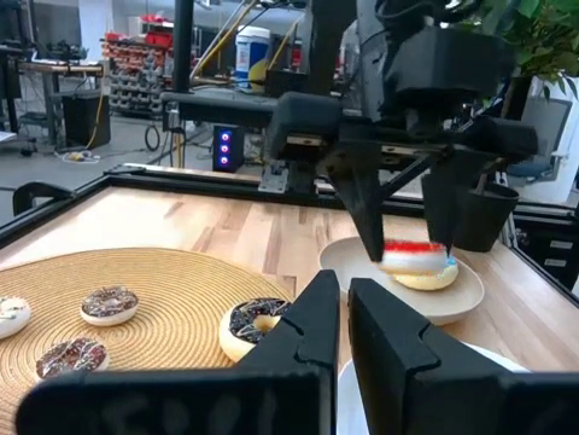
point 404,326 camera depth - 7 centimetres
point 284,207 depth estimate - 82 centimetres
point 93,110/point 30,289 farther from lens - point 93,110
